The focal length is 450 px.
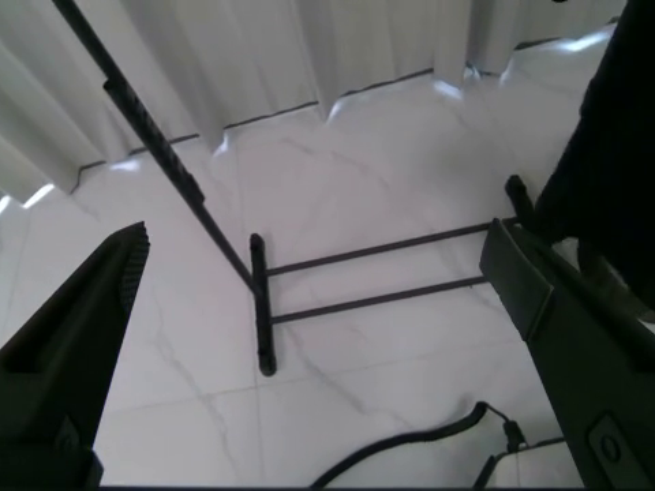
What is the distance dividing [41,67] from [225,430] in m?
1.081

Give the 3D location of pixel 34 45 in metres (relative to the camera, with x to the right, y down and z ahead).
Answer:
(-0.759, -0.521, 1.076)

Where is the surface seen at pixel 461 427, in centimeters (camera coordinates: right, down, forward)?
(28.2, 38.7, 97.3)

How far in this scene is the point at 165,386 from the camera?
3.635ft

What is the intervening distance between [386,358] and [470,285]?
275 millimetres

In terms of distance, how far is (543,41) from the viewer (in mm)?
1477

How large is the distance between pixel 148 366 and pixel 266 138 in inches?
31.76

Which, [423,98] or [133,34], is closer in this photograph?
[133,34]

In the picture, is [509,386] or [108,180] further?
[108,180]

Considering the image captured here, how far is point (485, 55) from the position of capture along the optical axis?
140.5 cm

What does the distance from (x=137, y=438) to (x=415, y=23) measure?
1.374 m

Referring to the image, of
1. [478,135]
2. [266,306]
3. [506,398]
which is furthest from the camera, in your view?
[478,135]

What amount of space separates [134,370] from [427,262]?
826 mm

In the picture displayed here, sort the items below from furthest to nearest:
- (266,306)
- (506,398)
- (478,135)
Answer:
(478,135) > (266,306) > (506,398)

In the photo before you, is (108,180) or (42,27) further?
(108,180)

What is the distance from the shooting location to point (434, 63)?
1444 mm

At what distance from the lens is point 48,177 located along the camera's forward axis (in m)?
1.387

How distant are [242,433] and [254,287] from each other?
13.67 inches

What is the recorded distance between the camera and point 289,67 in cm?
136.0

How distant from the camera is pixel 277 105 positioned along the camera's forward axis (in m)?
1.490

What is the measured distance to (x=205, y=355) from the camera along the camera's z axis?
1.137m

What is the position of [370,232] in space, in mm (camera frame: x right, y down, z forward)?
(115, -35, 1250)

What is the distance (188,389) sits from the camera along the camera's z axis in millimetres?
1098
